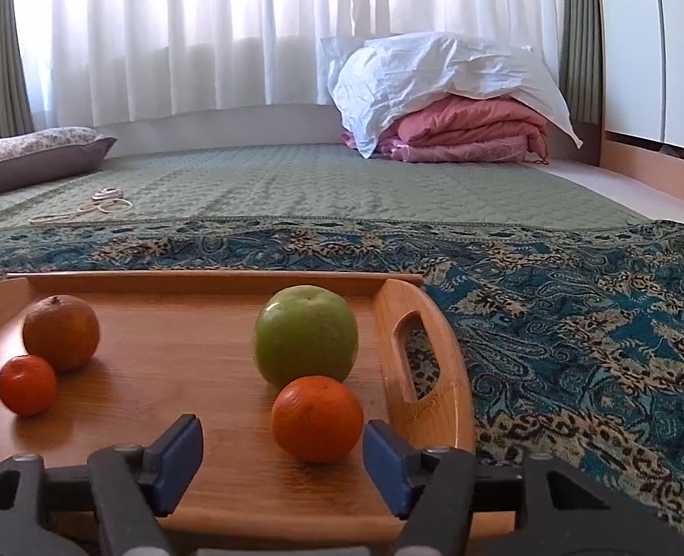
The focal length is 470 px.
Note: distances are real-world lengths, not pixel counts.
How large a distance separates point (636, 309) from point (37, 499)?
16.48 inches

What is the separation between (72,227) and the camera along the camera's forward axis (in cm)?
60.6

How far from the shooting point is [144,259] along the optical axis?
0.46 metres

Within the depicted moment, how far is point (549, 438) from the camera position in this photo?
0.718 feet

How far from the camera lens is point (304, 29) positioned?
4.890 feet

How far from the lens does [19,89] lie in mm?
1374

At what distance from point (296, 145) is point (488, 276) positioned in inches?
52.20

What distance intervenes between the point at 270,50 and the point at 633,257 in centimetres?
139.0

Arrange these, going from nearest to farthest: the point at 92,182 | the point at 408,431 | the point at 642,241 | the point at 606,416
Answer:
1. the point at 408,431
2. the point at 606,416
3. the point at 642,241
4. the point at 92,182

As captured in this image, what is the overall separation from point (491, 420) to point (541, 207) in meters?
0.65

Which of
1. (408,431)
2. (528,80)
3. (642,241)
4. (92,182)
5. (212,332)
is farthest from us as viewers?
(528,80)

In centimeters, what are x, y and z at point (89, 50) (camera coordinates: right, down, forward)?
(-92.1, -89.1, 143.5)

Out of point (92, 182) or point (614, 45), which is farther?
point (614, 45)

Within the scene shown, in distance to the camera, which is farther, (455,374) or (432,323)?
(432,323)

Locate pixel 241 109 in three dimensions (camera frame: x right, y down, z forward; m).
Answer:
(-0.354, -0.622, 1.603)

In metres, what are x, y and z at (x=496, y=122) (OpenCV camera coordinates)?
(0.451, -0.449, 1.249)

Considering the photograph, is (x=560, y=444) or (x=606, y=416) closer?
(x=560, y=444)

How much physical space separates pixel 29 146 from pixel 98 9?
68.2 centimetres

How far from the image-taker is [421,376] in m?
0.28

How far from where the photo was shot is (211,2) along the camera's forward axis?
1.43 m

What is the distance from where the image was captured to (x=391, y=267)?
0.46 metres

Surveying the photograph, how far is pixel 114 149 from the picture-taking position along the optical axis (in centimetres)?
160.2

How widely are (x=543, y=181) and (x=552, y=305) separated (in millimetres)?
768
